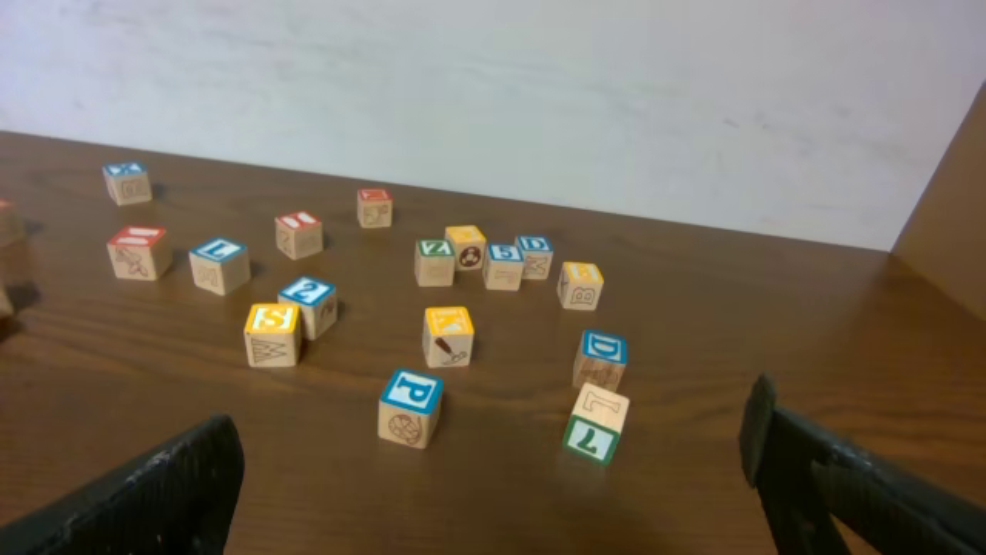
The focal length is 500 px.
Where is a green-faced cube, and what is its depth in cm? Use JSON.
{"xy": [433, 248], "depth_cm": 42.7}
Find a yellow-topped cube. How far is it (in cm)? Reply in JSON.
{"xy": [271, 332], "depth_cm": 31.3}
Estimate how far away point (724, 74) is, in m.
0.54
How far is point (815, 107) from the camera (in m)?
0.56
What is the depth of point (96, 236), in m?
0.42
